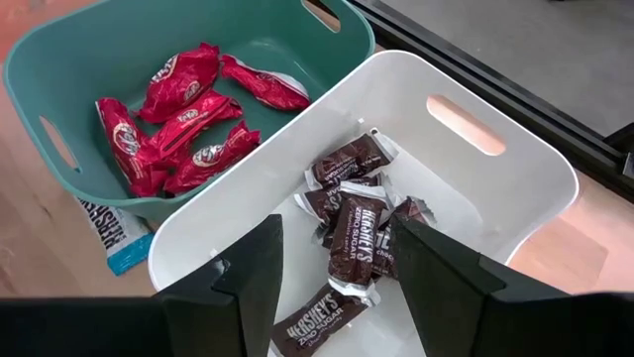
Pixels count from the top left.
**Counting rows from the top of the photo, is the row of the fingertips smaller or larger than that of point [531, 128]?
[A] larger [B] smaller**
A

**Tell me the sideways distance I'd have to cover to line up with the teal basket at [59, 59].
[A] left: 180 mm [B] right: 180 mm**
A

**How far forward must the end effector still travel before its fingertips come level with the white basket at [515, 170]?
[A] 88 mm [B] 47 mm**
A

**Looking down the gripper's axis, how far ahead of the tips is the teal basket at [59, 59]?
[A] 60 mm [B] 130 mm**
B

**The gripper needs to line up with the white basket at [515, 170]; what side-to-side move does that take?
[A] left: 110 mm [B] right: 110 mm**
B

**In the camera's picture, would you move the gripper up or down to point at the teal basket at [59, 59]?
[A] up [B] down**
A

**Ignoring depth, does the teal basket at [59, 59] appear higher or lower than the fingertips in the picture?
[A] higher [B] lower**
A

